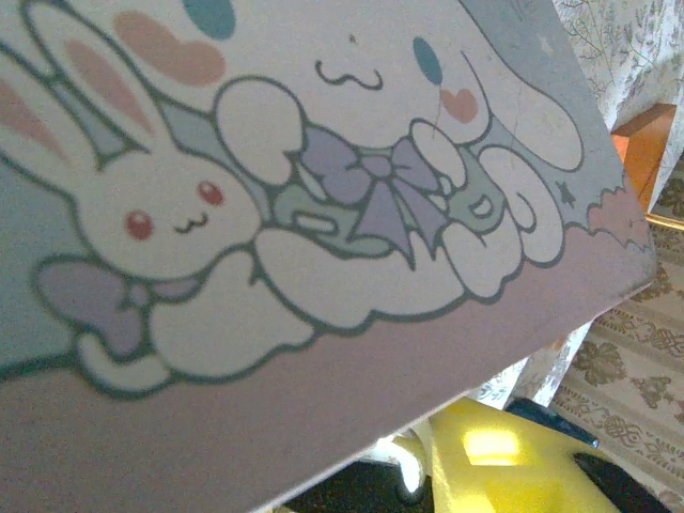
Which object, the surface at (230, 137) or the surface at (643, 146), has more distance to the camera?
From the camera's viewpoint, the farther of the surface at (230, 137) and the surface at (643, 146) is the surface at (643, 146).
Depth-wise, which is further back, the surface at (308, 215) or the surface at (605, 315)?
Depth comparison of the surface at (308, 215) and the surface at (605, 315): the farther is the surface at (605, 315).
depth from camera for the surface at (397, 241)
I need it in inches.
From the viewpoint of this photo, the surface at (397, 241) is 2.4 inches away.
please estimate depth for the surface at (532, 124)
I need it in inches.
The depth of the surface at (532, 124) is 3.2 inches.
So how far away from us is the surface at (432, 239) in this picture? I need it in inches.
The surface at (432, 239) sits 2.5 inches from the camera.
